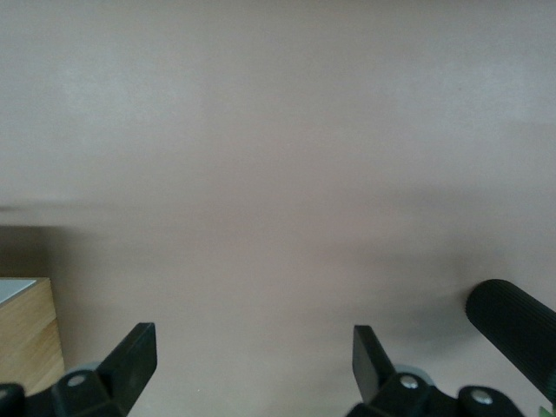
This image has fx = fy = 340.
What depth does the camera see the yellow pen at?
no yellow pen visible

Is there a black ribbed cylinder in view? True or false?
true

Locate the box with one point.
(27, 334)

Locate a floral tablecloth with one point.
no floral tablecloth in view

